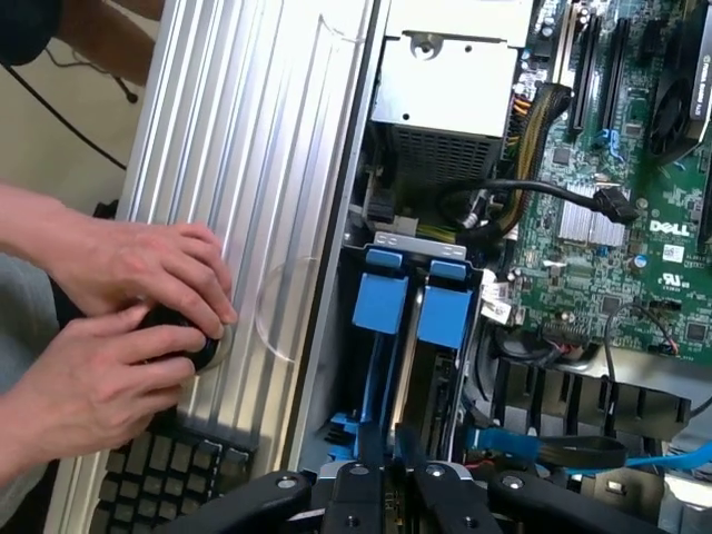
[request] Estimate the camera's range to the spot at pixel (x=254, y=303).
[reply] About 393 mm
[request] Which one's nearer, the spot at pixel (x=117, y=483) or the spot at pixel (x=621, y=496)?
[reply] The spot at pixel (x=621, y=496)
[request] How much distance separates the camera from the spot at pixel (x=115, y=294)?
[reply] About 342 mm
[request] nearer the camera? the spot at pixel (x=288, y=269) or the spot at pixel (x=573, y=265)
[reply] The spot at pixel (x=573, y=265)
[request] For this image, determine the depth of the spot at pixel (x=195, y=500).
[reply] About 350 mm
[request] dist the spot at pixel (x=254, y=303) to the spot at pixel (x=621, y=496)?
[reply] About 299 mm
